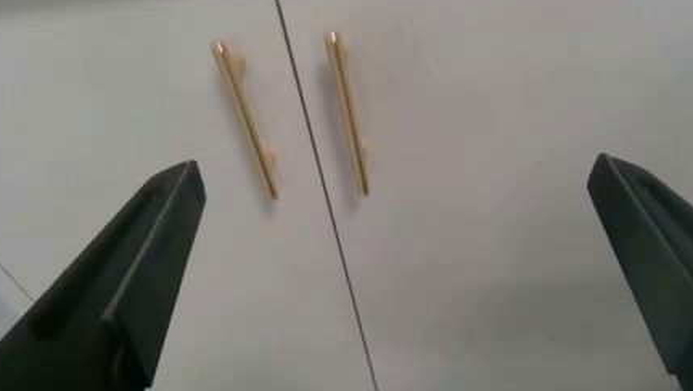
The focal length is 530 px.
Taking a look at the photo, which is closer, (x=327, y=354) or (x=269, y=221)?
(x=269, y=221)

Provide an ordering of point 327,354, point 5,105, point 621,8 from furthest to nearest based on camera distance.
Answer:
point 327,354 → point 5,105 → point 621,8

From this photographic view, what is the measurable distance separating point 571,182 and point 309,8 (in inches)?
10.45

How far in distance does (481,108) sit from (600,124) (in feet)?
0.316

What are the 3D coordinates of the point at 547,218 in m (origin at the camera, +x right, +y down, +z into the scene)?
(0.187, 0.021, 0.482)

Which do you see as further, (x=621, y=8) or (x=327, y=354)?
(x=327, y=354)

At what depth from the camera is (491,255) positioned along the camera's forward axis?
0.525m

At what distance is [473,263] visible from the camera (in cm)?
53.6

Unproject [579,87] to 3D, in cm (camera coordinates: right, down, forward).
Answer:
(17.3, -8.0, 38.5)

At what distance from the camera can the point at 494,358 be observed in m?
0.669

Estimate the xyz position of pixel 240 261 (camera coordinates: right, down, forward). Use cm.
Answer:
(-11.3, 7.0, 56.3)

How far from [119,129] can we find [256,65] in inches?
5.44

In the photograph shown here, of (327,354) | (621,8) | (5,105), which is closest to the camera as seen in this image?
(621,8)

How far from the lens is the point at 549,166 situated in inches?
17.34

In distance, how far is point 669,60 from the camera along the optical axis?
365 millimetres

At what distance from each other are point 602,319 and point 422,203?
11.10 inches

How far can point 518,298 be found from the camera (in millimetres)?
575

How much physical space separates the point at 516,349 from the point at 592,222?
0.240 m

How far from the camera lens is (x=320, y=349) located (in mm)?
684

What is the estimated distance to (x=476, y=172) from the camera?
1.478 feet

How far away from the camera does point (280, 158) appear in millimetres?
455

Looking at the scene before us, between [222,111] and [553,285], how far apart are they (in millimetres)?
382

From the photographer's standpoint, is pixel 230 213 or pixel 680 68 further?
pixel 230 213
